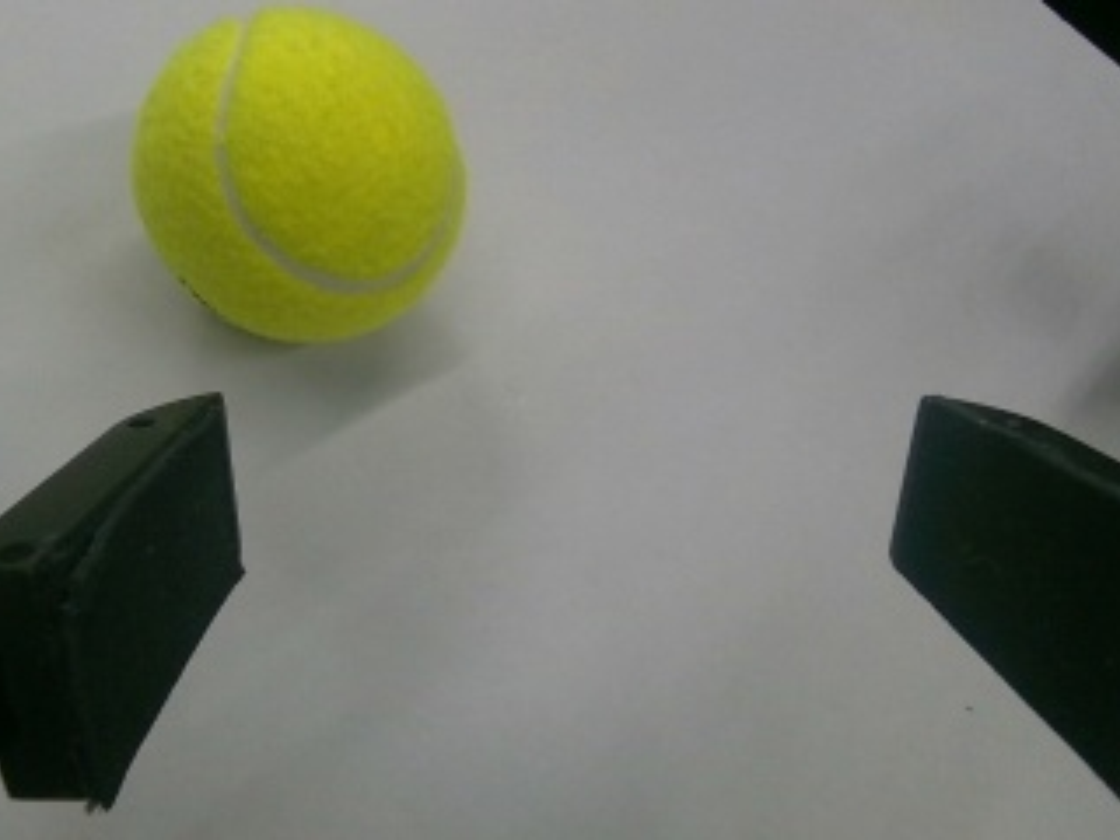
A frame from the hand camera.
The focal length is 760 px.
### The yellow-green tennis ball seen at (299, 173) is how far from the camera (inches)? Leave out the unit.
5.1

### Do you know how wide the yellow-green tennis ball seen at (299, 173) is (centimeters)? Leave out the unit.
6.1

